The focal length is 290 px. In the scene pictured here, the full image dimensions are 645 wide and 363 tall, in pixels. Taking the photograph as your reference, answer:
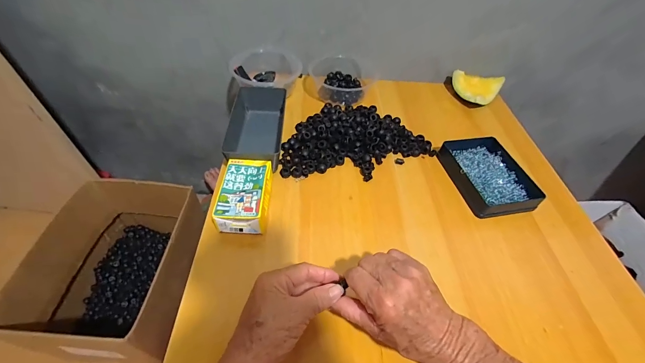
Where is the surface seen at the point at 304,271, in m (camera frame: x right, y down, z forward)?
(-0.019, 0.094, 0.302)

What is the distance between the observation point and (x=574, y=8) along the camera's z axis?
0.623 metres

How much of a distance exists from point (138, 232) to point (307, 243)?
75.3 centimetres

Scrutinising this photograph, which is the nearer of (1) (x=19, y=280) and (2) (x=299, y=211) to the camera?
(2) (x=299, y=211)

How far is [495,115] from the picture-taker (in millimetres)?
639

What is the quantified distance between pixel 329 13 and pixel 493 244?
1.784ft

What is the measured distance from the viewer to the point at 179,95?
764mm

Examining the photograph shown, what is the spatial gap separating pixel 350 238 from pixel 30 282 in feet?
2.280

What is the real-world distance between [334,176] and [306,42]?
1.123 ft

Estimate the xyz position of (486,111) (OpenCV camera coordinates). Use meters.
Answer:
(0.370, -0.159, 0.650)

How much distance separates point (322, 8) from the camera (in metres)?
0.606

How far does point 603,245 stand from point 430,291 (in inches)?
13.94

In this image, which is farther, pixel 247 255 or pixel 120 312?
pixel 120 312

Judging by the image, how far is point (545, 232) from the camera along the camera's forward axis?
0.440 meters

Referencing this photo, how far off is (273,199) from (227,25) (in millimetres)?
401

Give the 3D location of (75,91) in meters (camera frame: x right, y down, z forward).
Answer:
(-0.656, -0.240, 0.766)

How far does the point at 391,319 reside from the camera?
252 millimetres

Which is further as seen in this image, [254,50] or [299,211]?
[254,50]

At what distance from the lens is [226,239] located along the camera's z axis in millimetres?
393

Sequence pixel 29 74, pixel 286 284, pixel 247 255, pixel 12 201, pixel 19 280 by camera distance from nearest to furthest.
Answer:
pixel 286 284 → pixel 247 255 → pixel 19 280 → pixel 29 74 → pixel 12 201

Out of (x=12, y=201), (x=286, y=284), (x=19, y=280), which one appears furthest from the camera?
(x=12, y=201)

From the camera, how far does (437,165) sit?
1.708 feet

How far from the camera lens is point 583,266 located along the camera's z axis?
1.334 feet
